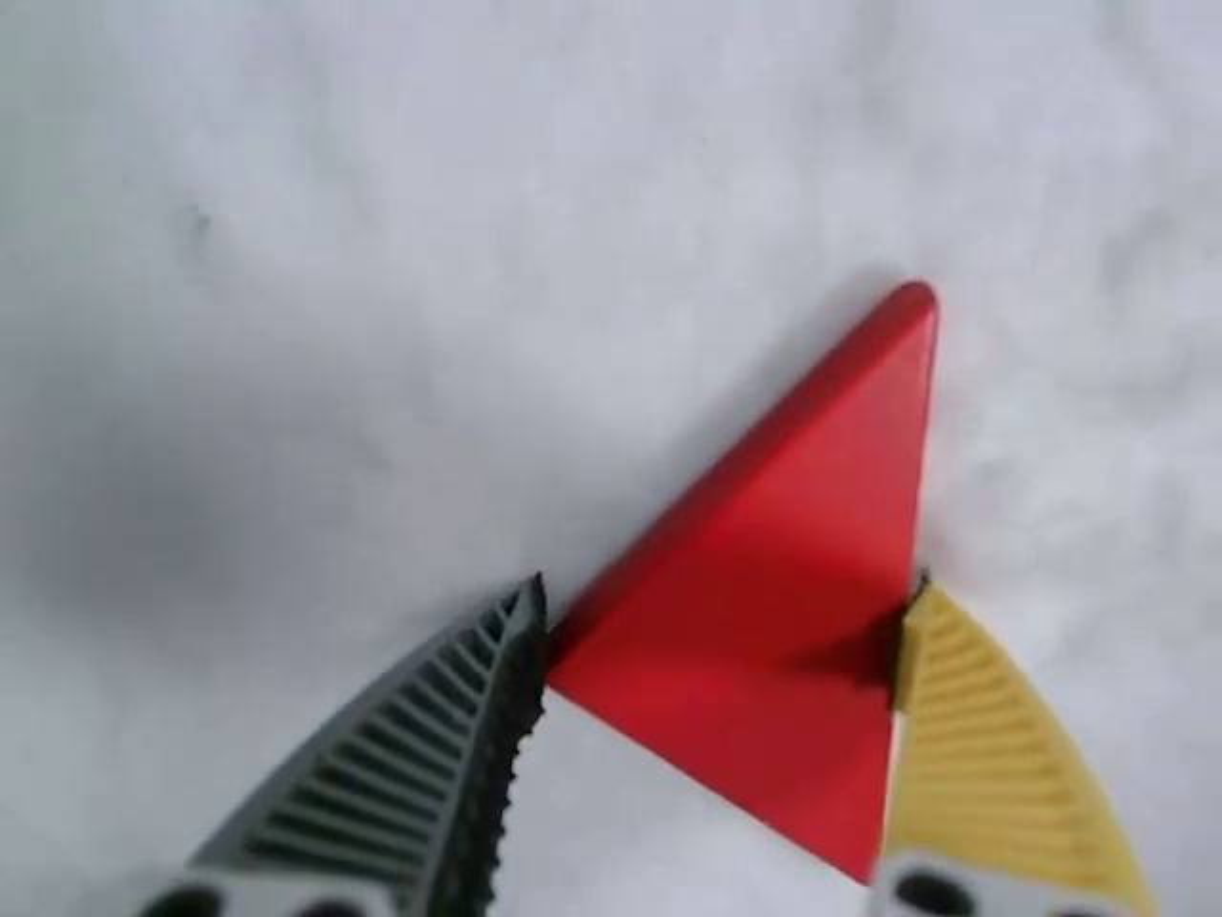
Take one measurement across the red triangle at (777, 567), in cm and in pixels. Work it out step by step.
Physical span ≈ 3.6 cm
Endpoints: (630, 550), (907, 583)
Span in the image = √((907 - 630)² + (583 - 550)²) = 279 px
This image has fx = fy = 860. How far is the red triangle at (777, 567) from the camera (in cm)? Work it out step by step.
Depth = focal length × physical span / span in the image = 860 × 3.6 / 279 = 11.1 cm
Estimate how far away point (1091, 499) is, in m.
0.112
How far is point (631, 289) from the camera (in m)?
0.100
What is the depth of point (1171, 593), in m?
0.118
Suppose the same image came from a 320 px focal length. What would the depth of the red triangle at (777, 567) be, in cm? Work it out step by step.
Depth = focal length × physical span / span in the image = 320 × 3.6 / 279 = 4.1 cm
